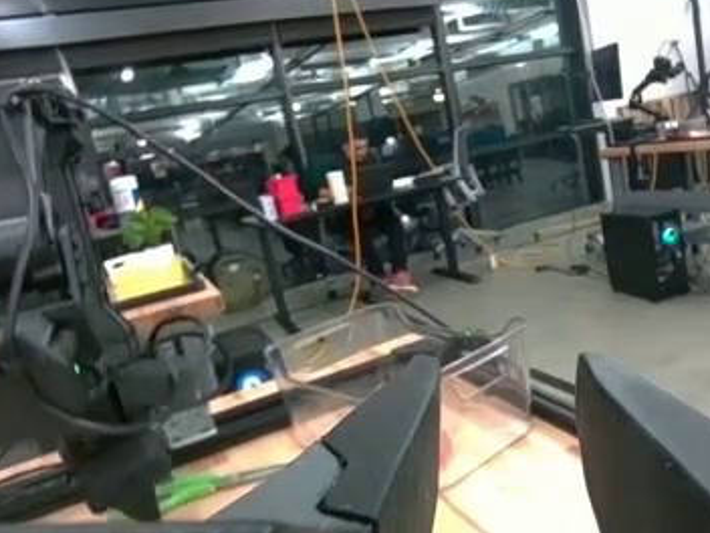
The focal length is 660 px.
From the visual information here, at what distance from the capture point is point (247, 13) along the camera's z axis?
461.8 cm

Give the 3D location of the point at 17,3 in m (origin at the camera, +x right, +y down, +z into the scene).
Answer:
(-2.019, -1.594, 4.364)

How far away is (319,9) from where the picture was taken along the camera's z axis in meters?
4.703

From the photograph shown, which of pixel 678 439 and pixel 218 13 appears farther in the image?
pixel 218 13

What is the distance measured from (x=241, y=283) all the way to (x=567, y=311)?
2174 mm

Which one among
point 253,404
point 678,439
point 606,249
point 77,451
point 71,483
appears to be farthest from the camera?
point 606,249

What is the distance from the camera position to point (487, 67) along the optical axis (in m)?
4.976

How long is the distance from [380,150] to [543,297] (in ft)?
5.622

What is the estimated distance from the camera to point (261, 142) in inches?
185.12

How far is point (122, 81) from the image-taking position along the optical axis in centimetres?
456.7

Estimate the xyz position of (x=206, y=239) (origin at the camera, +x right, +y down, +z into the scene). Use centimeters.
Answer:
(-94.5, -17.5, 450.6)

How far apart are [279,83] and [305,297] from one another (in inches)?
58.54

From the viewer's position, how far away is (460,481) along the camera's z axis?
21.85 inches

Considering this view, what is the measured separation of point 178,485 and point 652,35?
4013mm

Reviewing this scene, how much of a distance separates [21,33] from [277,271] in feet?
6.960

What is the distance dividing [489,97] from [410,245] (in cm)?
132.8

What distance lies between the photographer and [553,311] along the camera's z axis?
354.3 cm

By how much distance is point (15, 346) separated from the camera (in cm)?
45.7

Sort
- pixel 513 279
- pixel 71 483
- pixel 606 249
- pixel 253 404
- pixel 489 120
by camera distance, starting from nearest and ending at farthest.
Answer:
1. pixel 71 483
2. pixel 253 404
3. pixel 606 249
4. pixel 513 279
5. pixel 489 120

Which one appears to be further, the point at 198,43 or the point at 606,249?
the point at 198,43

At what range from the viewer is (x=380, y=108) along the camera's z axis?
4841 mm

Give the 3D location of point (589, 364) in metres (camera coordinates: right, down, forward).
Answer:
(0.036, 0.015, 0.097)

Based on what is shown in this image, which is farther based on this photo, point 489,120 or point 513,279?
point 489,120
